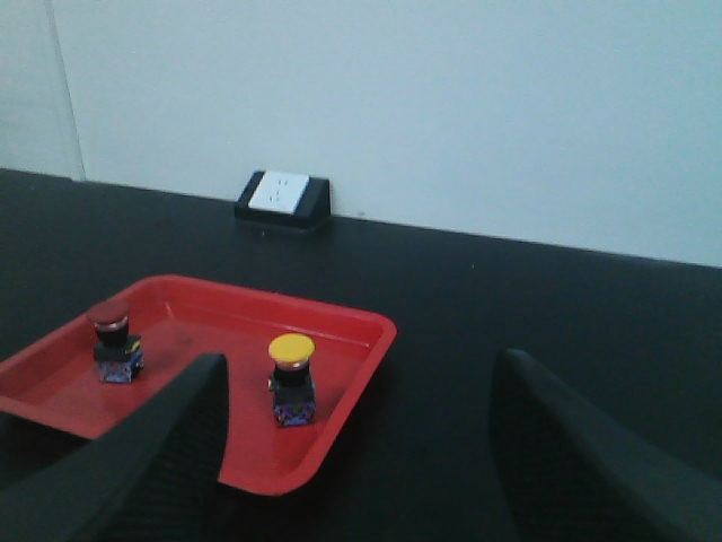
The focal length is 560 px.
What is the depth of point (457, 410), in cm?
51.7
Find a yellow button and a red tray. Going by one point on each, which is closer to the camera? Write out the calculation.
Yellow button: pixel (291, 347), depth ≈ 47.3 cm
Red tray: pixel (186, 316), depth ≈ 67.1 cm
Compare the depths: 47.3 < 67.1
Closer: yellow button
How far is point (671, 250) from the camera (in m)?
0.829
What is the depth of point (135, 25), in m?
1.009
